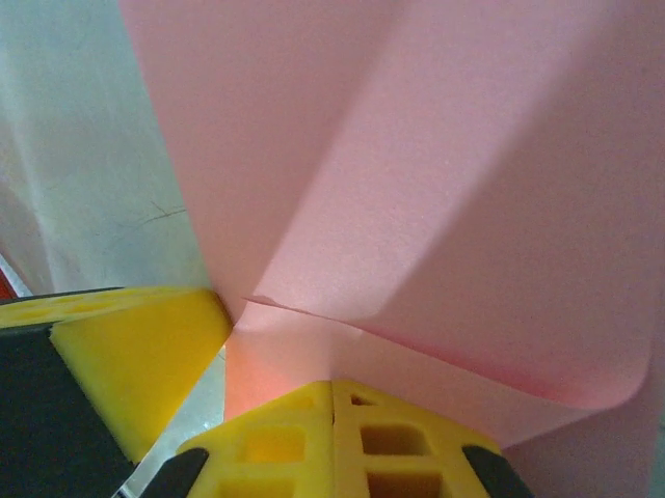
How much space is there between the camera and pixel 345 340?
0.087m

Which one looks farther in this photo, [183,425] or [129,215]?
[183,425]

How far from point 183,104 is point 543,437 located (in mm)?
98

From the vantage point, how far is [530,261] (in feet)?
0.182

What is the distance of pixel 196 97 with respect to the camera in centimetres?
9.0

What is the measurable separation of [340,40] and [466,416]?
2.62 inches

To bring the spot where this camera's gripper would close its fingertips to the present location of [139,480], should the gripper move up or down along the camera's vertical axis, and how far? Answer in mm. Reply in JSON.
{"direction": "down", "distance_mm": 124}

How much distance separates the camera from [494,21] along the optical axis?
0.048m

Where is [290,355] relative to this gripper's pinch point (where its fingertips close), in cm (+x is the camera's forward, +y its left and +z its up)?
(1.0, 1.1, 0.9)

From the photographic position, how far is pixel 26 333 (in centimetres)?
8.0

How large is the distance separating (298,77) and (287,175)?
0.019m

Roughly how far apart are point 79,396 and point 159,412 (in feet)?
0.056

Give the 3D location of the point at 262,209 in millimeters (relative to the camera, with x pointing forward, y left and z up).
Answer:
(89, 14, 9)

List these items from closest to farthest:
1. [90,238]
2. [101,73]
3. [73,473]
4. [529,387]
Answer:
1. [529,387]
2. [73,473]
3. [101,73]
4. [90,238]

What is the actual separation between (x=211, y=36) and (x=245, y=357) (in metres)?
0.083

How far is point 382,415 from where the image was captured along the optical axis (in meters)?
0.073

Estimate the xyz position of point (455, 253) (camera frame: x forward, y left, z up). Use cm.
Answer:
(6.2, -2.0, 0.0)

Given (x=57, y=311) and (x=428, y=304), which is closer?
(x=428, y=304)

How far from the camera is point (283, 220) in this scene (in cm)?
8.6

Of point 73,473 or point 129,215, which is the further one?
point 129,215

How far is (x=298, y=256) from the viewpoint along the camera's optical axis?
0.087 meters

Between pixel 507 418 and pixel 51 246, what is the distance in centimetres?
23.8

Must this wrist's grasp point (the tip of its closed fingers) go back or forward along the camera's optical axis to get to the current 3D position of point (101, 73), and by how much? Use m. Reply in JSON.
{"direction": "forward", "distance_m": 0.023}

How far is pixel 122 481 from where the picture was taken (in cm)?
8.6

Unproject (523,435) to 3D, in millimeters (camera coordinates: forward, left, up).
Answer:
(66, -32, -30)

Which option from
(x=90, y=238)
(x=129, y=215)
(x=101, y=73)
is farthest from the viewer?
(x=90, y=238)

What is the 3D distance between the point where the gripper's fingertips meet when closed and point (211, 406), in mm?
76
